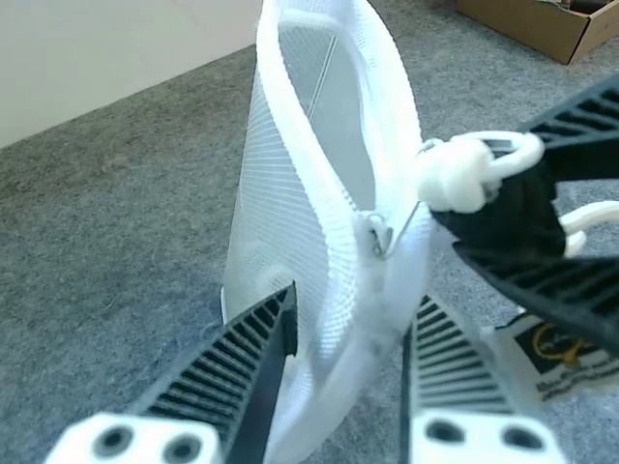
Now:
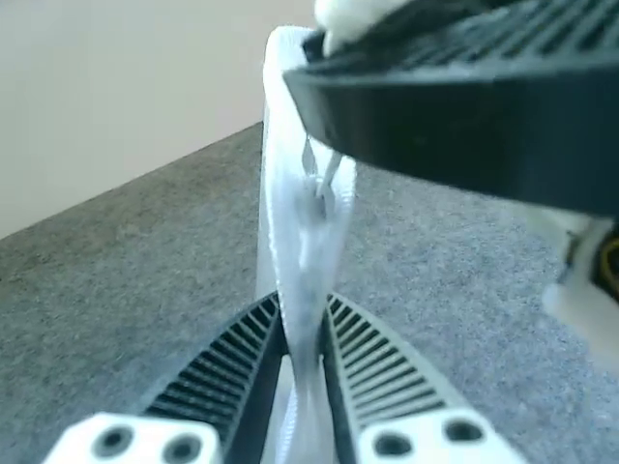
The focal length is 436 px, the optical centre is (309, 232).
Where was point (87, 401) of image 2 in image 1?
[75, 350]
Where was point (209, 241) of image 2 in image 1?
[205, 180]
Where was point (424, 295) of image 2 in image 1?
hidden
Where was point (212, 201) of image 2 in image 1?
[209, 133]
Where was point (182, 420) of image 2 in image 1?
on the gripper
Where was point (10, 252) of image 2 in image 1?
out of view
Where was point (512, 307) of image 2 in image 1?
hidden
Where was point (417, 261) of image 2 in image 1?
hidden
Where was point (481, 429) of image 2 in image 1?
on the gripper
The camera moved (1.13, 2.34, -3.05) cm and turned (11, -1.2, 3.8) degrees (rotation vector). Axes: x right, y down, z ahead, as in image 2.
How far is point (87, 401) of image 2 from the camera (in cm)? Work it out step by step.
Same point in image 1: (75, 350)
Lens distortion: small
With the camera's turn undone = (75, 350) rotated by (-11, 1.2, -3.8) degrees = (81, 461)
Disparity in y = 461 − 401 = 60 px
Pixels from centre = 461 − 232 = 229 px
Depth = (focal length × move down − pixels from centre × move ahead) / disparity = (436 × 2.34 − 229 × (-3.05)) / 60 = (1020.24 − (-698.45)) / 60 = 1718.69 / 60 = 28.6 cm
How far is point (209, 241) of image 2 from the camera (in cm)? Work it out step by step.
Same point in image 1: (205, 180)
Lens distortion: small
With the camera's turn undone = (205, 180) rotated by (-11, 1.2, -3.8) degrees = (214, 271)
Disparity in y = 271 − 241 = 30 px
Pixels from centre = 271 − 232 = 39 px
Depth = (focal length × move down − pixels from centre × move ahead) / disparity = (436 × 2.34 − 39 × (-3.05)) / 30 = (1020.24 − (-118.95)) / 30 = 1139.19 / 30 = 38.0 cm
